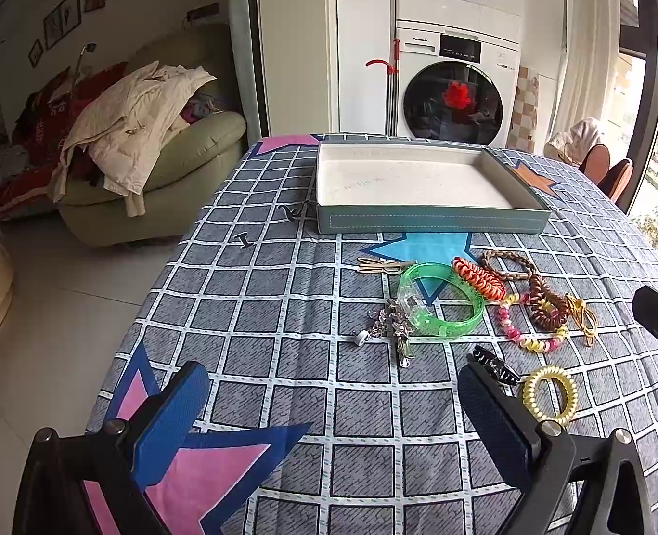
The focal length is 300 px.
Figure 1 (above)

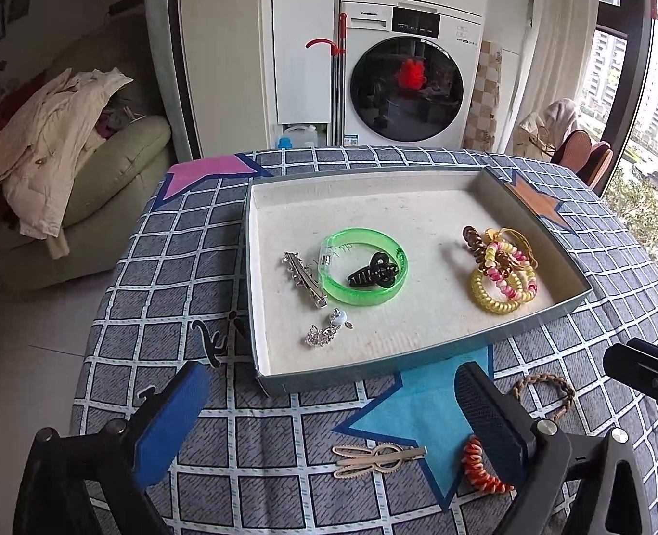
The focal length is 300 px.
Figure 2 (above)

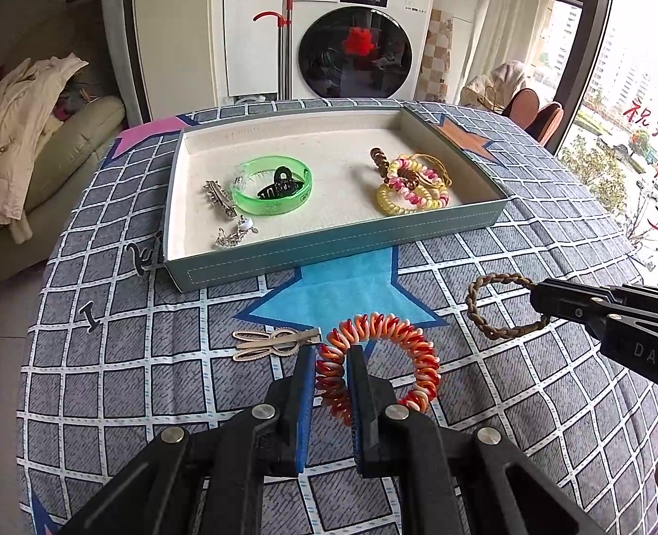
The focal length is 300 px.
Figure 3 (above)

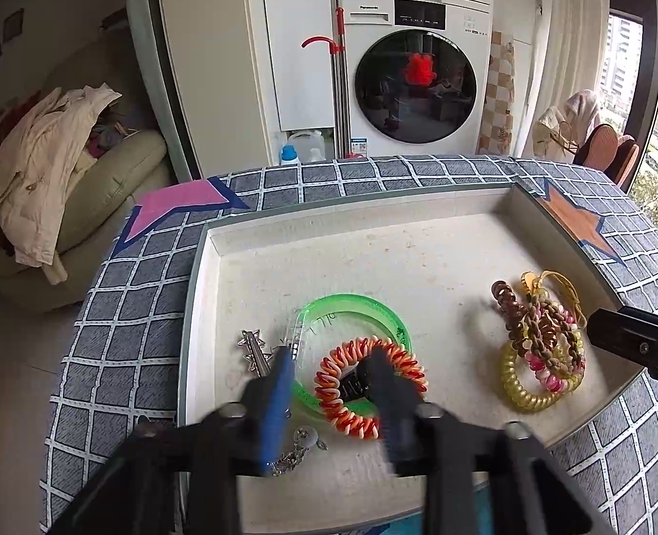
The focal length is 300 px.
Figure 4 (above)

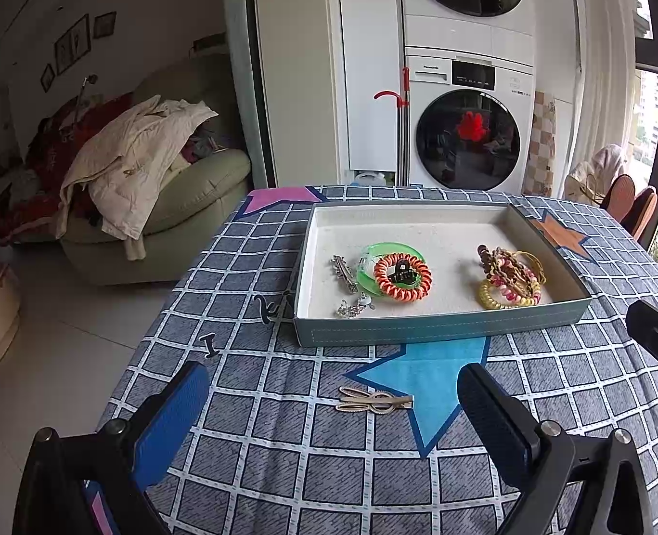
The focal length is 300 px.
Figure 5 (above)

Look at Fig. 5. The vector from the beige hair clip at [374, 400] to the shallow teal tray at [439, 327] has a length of 7.9 centimetres.
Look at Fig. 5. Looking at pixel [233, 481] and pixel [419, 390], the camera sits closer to pixel [233, 481].
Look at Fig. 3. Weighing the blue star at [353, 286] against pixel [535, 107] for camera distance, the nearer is the blue star at [353, 286].
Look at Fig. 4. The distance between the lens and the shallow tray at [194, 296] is 17.6 centimetres.
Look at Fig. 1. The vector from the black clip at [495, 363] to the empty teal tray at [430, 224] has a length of 17.2 centimetres.
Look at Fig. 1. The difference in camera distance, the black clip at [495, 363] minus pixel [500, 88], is -87.0 centimetres.
